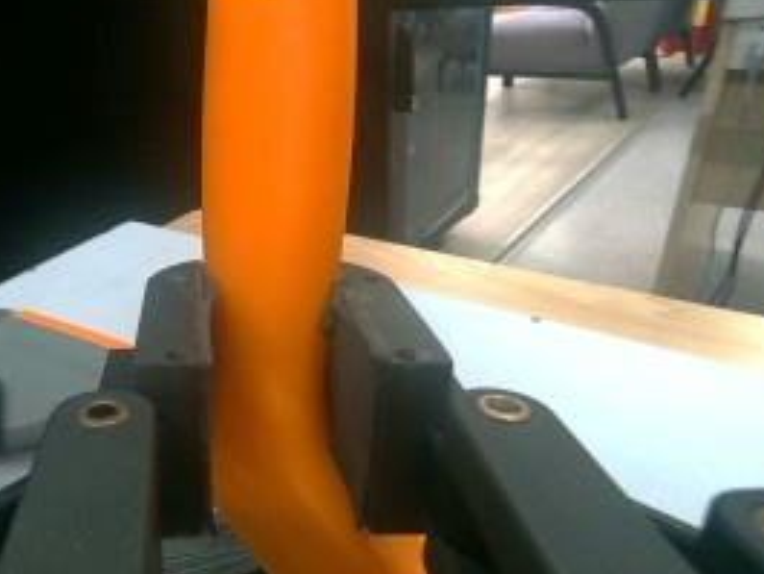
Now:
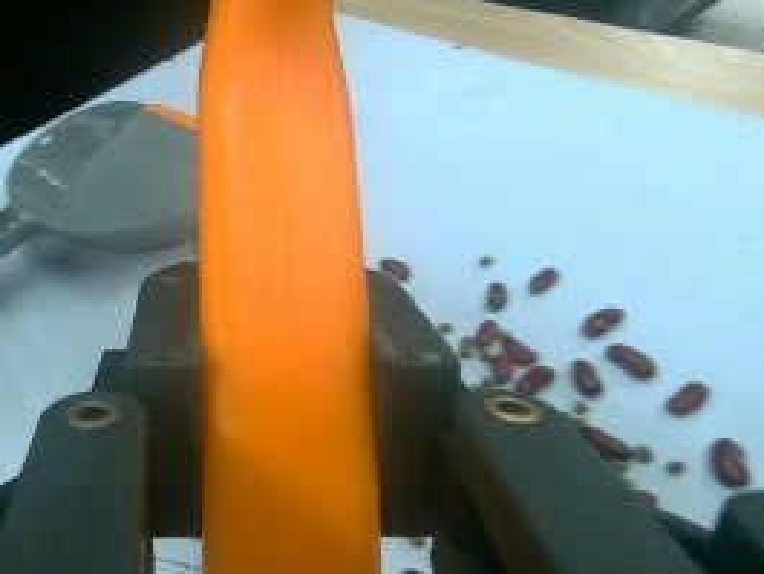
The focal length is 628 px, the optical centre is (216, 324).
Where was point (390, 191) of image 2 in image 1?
hidden
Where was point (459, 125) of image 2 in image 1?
hidden
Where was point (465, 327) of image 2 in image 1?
hidden
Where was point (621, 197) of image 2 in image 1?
hidden
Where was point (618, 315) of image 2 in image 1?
hidden
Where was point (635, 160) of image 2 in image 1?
hidden
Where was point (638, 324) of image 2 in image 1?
hidden
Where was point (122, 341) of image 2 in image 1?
hidden
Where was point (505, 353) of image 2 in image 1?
hidden
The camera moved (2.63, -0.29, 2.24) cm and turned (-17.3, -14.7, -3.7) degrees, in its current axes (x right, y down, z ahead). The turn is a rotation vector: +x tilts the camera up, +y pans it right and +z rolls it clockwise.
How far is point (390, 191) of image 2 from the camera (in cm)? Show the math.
Match in image 1: hidden, so can't triangulate
Depth by eye ≈ 33.9 cm
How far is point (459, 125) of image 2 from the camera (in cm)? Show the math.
Match in image 1: hidden, so can't triangulate
Depth by eye ≈ 36.7 cm
